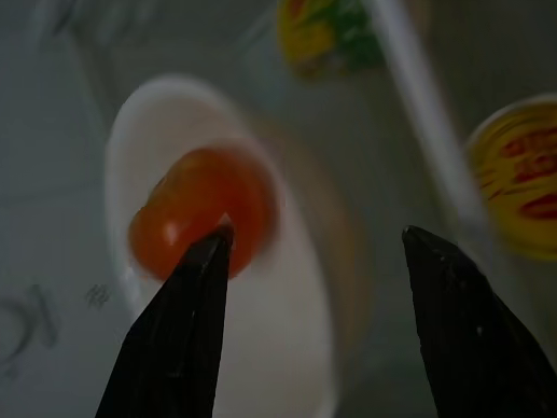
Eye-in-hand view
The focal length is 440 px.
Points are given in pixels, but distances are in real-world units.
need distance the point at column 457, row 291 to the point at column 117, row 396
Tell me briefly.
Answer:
About 58 mm.
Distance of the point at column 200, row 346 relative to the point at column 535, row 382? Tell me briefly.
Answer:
Estimated: 54 mm.
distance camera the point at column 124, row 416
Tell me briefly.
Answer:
Estimated at 63 mm.
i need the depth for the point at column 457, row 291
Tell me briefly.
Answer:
78 mm, roughly.
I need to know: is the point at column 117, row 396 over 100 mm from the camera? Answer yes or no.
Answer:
no
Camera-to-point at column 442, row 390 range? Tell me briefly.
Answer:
Somewhere near 83 mm.
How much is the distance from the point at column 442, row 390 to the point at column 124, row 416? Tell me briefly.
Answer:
Around 56 mm.
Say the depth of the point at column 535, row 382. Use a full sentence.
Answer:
The camera is 65 mm from the point at column 535, row 382.
